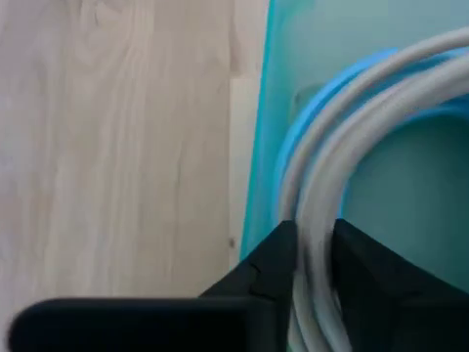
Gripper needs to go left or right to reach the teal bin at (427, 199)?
right
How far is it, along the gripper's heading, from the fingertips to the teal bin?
about 3.2 cm
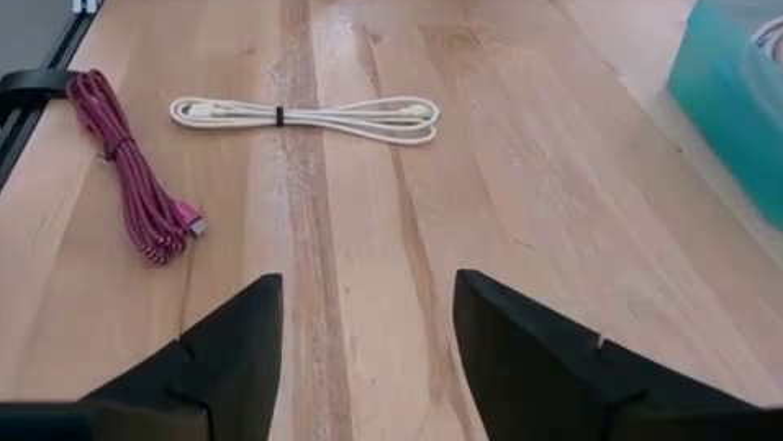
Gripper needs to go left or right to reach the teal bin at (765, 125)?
right
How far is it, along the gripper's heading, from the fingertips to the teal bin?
about 20.8 cm
